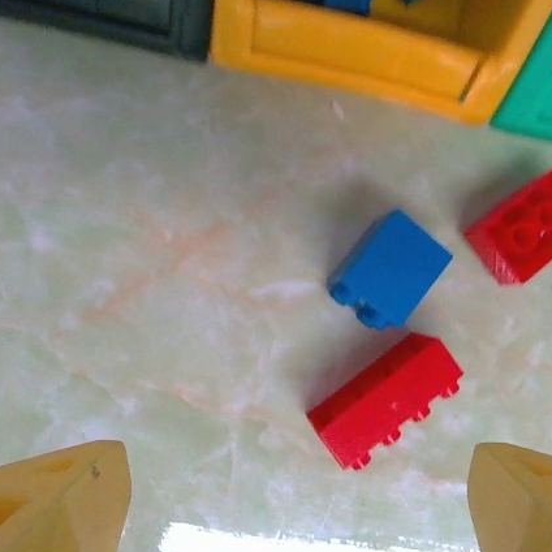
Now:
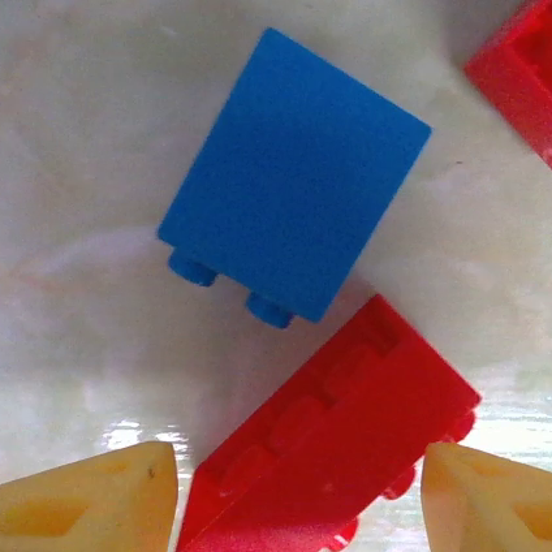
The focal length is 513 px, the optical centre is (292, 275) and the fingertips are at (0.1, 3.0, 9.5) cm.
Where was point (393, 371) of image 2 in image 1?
[425, 357]
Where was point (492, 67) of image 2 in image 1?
[475, 235]
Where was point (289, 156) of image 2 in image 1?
[397, 256]
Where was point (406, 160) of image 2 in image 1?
[442, 267]
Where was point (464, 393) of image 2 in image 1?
[456, 370]
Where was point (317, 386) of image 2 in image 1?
[382, 367]
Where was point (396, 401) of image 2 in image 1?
[425, 371]
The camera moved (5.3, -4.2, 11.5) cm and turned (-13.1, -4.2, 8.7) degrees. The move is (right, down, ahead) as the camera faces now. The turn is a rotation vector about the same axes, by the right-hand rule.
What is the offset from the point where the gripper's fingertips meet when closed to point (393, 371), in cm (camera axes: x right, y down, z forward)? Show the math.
Match in image 1: (425, 357)
Lens distortion: small
Without the rotation = (425, 357) rotated by (13.1, 4.2, -8.7) degrees = (467, 216)
Parallax in y = 216 - 371 = -155 px
Pixels from centre = 216 - 275 = -59 px
Depth = (focal length · move down - pixels from centre · move ahead) / parallax = (513 · (-4.2) - (-59) · 11.5) / (-155) = (-2154.6 - (-678.5)) / (-155) = -1476.1 / (-155) = 9.5 cm
Right of the camera = (x - centre x) · depth / focal length = (393 - 292) · 9.5 / 513 = 1.9 cm
Down from the camera = (y - centre y) · depth / focal length = (371 - 275) · 9.5 / 513 = 1.8 cm
From the fingertips = (right, down, depth) - fingertips = (1.9, 1.8, 9.5) - (0.1, 3.0, 9.5) = (1.8, -1.2, 0.0) cm
Between the fingers? maybe
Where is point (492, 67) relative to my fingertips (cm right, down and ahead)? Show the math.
Match in image 1: (475, 235)
Lens distortion: small, but the shift is too small to rely on once the turn is undone
Depth ≈ 9.8 cm
Right of the camera = (x - centre x) · depth / focal length = (492 - 292) · 9.8 / 513 = 3.8 cm
Down from the camera = (y - centre y) · depth / focal length = (67 - 275) · 9.8 / 513 = -4.0 cm
From the fingertips = (right, down, depth) - fingertips = (3.8, -4.0, 9.8) - (0.1, 3.0, 9.5) = (3.7, -7.0, 0.3) cm
Between the fingers? no
